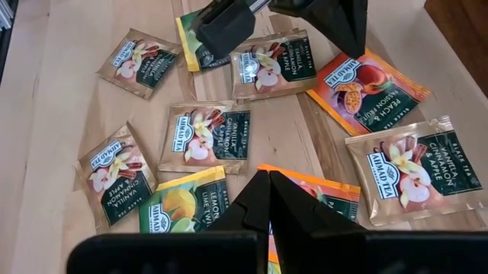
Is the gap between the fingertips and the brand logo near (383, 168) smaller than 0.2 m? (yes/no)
Yes.
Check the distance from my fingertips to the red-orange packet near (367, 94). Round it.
Approx. 0.14 m.
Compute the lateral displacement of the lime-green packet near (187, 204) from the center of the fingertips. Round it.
Left by 0.06 m.
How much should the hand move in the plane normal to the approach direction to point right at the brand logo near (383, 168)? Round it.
Right by 0.09 m; down by 0.03 m.
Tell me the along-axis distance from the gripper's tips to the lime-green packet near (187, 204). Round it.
Approx. 0.06 m.
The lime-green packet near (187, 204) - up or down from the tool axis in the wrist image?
Down.
